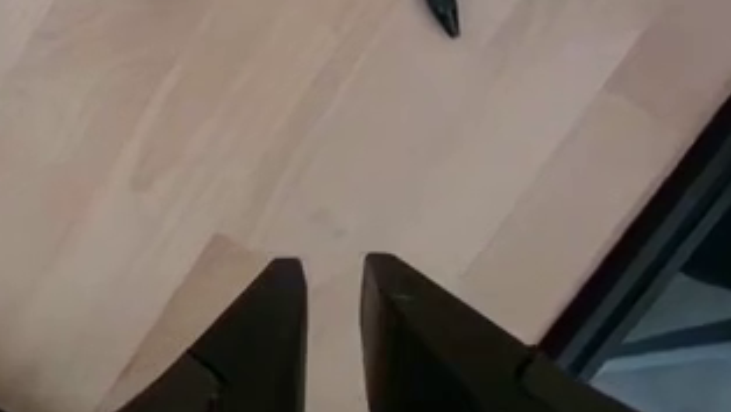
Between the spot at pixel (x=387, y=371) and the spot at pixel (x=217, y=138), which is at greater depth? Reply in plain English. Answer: Probably the spot at pixel (x=217, y=138).
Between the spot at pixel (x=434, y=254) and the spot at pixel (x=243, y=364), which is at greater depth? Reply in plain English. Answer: Probably the spot at pixel (x=434, y=254).
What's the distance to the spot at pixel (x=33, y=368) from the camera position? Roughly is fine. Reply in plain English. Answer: It's about 11 inches away.
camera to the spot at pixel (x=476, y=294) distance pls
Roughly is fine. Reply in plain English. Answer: About 13 inches from the camera.
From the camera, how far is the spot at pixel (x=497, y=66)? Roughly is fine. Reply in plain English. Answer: 12 inches or so.
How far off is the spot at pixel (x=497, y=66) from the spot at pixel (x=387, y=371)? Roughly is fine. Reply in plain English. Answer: Somewhere around 9 inches.
